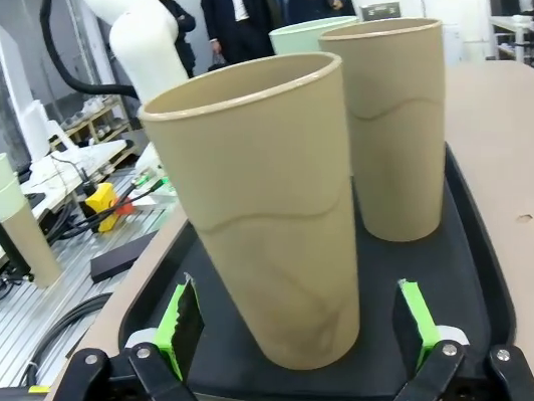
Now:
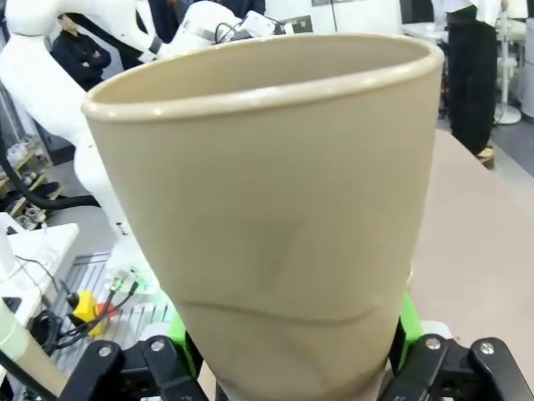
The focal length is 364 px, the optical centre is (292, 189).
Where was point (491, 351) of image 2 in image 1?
on the gripper
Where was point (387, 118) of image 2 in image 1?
moved
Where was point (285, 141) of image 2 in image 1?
moved
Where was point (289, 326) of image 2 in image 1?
moved
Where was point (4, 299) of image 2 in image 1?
[29, 195]
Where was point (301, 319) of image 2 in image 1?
moved
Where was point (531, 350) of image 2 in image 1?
out of view
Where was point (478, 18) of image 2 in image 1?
out of view
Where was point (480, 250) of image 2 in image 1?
out of view
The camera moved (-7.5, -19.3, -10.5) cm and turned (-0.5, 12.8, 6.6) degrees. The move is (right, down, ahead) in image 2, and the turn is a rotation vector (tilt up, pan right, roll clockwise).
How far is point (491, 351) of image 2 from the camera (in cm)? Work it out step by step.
Same point in image 1: it moves with the camera, so can't triangulate
Estimated depth ≈ 8.4 cm
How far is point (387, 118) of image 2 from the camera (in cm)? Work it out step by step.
Same point in image 1: it moved, so can't triangulate
Estimated depth ≈ 5.8 cm
